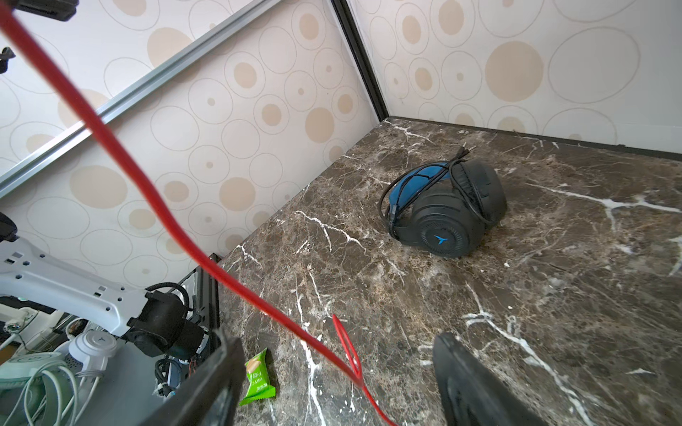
To get the green snack packet @ 261,391 closer to the gripper, should someone slide it left or right in the camera image?
Right

After the wrist spins the camera 180 degrees about its viewing axis, where does the black headphones appear, left or right?
Left

If a robot sorting these two by position mixed up its rule and ordered them left-to-right instead of right-to-left, which comes first, the black headphones or the green snack packet @ 261,391?
The green snack packet

